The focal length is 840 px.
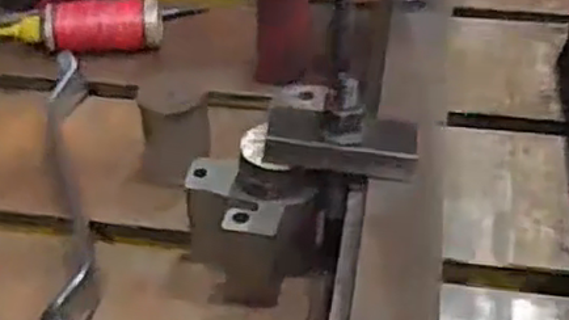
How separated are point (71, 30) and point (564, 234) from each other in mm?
396

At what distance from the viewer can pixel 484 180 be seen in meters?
0.559

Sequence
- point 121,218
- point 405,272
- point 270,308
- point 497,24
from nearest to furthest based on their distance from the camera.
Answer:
point 405,272
point 270,308
point 121,218
point 497,24

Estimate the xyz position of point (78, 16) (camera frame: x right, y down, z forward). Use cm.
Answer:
(-16.5, -11.4, 66.4)

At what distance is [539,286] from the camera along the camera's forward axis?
495 millimetres

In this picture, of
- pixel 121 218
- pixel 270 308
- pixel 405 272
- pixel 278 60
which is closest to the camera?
pixel 405 272

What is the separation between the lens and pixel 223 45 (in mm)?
718

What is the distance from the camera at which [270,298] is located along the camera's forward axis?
0.481 meters

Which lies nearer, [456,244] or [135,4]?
[456,244]

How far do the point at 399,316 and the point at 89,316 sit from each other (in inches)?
7.46

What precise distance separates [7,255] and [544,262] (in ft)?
1.044

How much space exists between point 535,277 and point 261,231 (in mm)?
169

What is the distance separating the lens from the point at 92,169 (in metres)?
0.573

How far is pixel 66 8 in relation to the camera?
26.33 inches

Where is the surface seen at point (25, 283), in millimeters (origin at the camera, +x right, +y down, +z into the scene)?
(-150, 72, 477)

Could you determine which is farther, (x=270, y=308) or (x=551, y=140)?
(x=551, y=140)

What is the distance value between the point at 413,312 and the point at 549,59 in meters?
0.367

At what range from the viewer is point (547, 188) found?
55.7 centimetres

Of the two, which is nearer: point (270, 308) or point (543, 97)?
point (270, 308)

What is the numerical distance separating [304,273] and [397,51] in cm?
14.9

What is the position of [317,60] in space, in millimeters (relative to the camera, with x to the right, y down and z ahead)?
(25, -74, 636)

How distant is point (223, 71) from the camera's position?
679 millimetres

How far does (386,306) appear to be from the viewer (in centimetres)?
38.4
